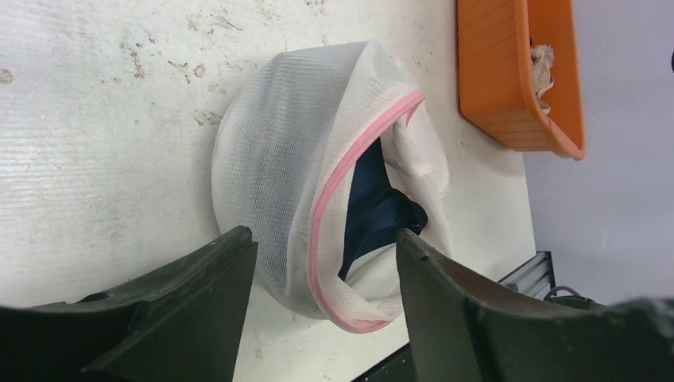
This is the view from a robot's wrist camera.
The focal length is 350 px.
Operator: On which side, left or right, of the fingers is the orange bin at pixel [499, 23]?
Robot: right
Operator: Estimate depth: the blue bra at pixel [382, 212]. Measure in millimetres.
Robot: 270
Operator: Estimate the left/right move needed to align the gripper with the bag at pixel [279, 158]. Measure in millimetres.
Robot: 26 to the left
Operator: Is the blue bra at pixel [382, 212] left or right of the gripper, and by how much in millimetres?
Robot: 41 to the right
